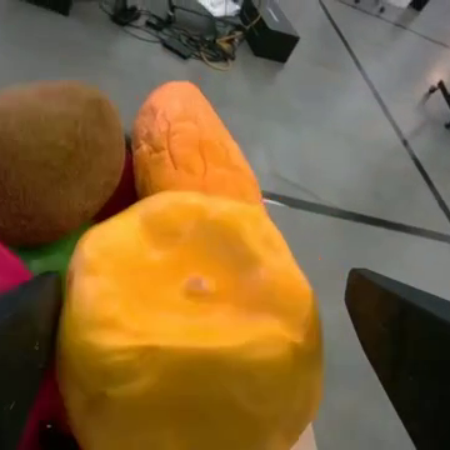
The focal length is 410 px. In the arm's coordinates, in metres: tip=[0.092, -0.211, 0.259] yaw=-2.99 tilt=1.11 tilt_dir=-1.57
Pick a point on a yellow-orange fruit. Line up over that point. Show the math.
Yellow-orange fruit: at (190, 318)
Spot straight below the gripper: (216, 290)
Offset right in the image: about -0.008 m
Offset up in the image: about -0.010 m
Image right, in the arm's axes = (cos(yaw), sin(yaw)) = (cos(-2.99), sin(-2.99)) = (-0.989, -0.151)
Image up, in the arm's axes = (-sin(yaw), cos(yaw)) = (0.151, -0.989)
Move = offset right * image right + offset up * image up = -0.008 * (-0.989, -0.151) + (-0.010) * (0.151, -0.989) = (0.006, 0.011) m
Target = tip + move = (0.092, -0.211) + (0.006, 0.011) = (0.098, -0.200) m
Length of the move = sqrt(0.006^2 + 0.011^2) = 0.013 m
Lined up to begin with (within 0.02 m)? 0.013 < 0.02, so yes
